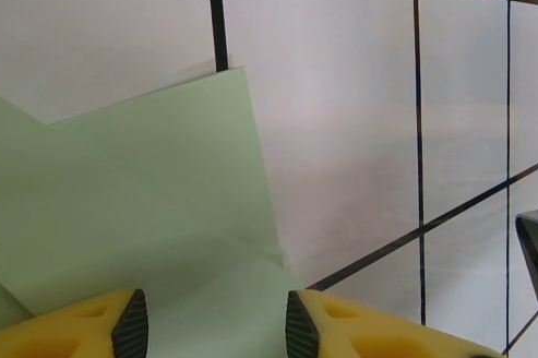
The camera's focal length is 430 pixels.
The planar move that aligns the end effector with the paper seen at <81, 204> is three centimetres to the left and two centimetres up.
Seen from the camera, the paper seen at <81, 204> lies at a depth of nine centimetres.
